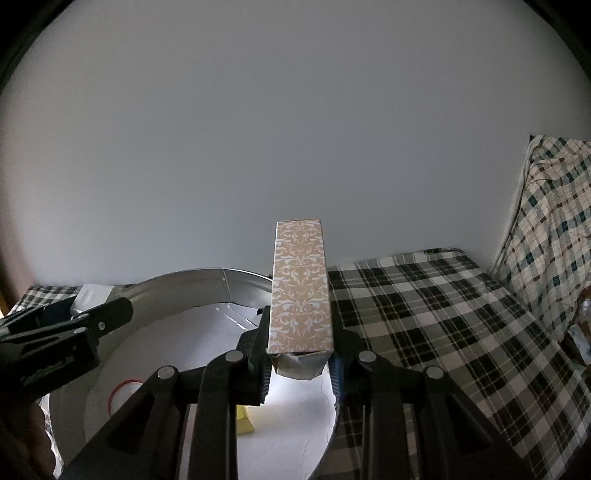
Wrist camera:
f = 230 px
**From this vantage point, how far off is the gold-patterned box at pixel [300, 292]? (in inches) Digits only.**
3.7

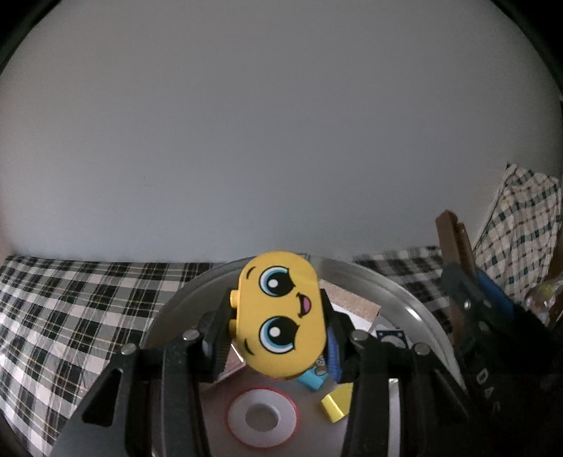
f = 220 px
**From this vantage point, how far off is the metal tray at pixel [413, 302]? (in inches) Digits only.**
7.5

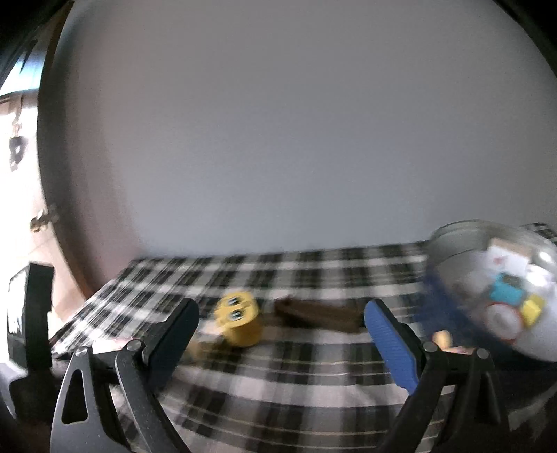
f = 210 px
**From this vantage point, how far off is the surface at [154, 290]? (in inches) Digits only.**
12.9

